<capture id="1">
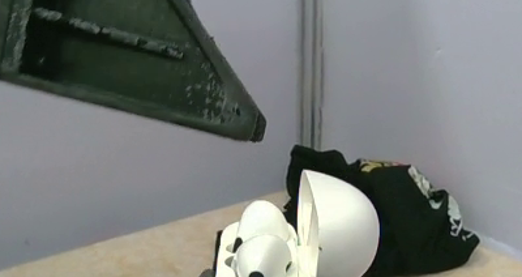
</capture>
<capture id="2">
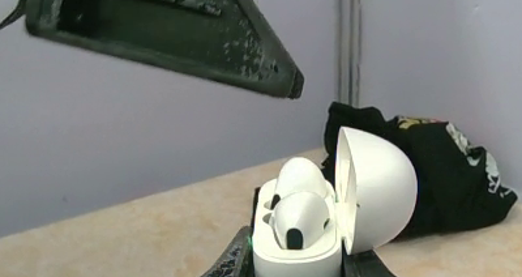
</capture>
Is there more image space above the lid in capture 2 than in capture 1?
No
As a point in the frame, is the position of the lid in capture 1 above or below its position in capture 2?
Below
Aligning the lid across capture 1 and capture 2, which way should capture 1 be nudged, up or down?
Up
